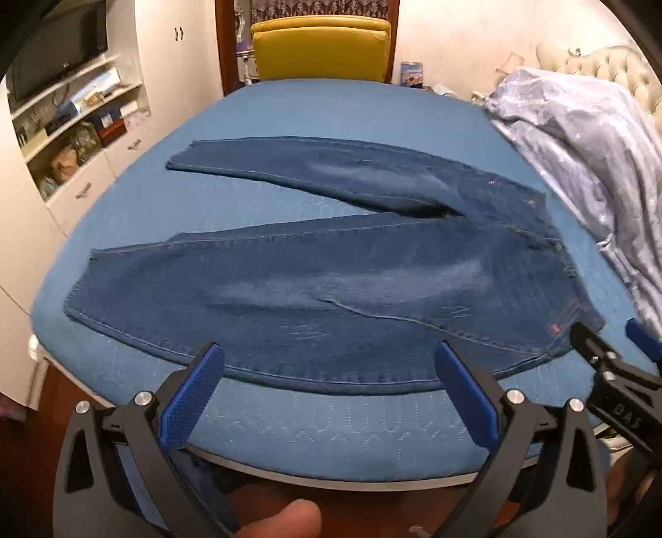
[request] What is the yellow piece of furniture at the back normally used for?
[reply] It looks like a chair, which is used for sitting on.
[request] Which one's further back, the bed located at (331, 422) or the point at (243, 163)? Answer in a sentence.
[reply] The point at (243, 163) is further away.
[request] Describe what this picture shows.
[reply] A wide-angle view shows a pair of blue denim jeans laid out on a blue-covered bed, with black gripper jaws with blue pads in the foreground and a yellow chair and white cabinets behind.
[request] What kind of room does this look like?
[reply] It looks like a bedroom.
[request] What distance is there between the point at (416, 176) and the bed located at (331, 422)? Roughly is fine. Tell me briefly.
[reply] Best guess: 17 in.
